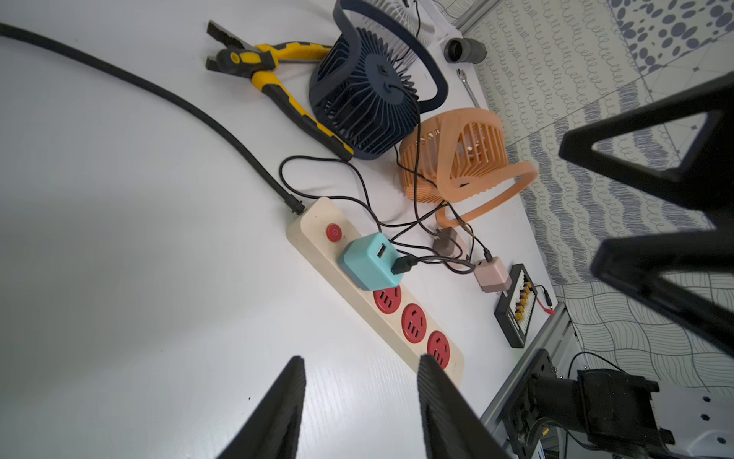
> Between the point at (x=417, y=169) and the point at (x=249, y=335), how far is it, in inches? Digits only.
9.2
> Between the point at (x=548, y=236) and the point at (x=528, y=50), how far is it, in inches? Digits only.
16.9
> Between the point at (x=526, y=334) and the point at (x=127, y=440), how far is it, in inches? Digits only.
20.0
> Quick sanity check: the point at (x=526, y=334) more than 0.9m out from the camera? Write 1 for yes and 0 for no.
0
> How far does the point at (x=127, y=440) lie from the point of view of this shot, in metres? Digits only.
0.149
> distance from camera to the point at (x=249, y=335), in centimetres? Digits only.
20.1
